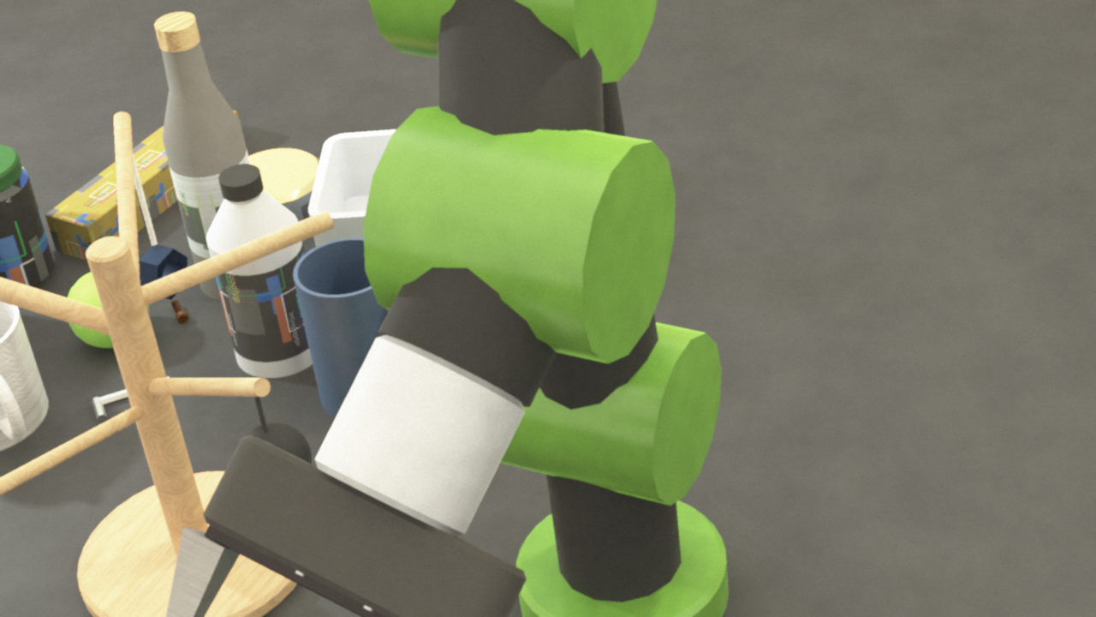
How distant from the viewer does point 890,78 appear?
5.561ft

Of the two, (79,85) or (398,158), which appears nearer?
(398,158)

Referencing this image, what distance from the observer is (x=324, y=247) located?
4.508 ft

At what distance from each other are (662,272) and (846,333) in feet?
1.780

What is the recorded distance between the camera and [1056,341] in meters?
1.380

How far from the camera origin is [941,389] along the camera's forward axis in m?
1.350

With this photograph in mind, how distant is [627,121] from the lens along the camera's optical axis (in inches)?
66.26

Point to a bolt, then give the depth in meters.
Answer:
[179, 312], 1.505 meters

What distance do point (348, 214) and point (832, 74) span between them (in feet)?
1.566

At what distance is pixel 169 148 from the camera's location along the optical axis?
145.5 cm

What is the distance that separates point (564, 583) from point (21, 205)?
599 millimetres

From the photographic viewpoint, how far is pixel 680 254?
1.514 metres

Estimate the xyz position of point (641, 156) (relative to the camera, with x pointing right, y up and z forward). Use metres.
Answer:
(0.041, 0.066, 0.848)

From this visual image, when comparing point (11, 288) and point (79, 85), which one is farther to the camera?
point (79, 85)

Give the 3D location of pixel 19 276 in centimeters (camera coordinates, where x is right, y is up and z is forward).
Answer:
(-42.3, 2.6, 155.0)

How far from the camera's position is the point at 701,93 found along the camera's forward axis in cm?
170.7

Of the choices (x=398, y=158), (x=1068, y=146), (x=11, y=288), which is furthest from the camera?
(x=1068, y=146)

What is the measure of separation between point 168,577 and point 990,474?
1.778ft
